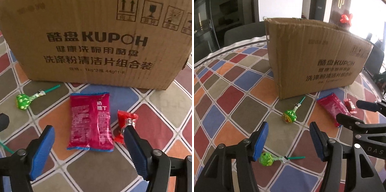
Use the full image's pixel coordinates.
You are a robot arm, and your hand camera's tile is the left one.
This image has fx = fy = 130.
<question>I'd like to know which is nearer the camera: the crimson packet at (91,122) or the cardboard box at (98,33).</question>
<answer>the cardboard box</answer>
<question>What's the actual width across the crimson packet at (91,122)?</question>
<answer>around 1.9 in</answer>
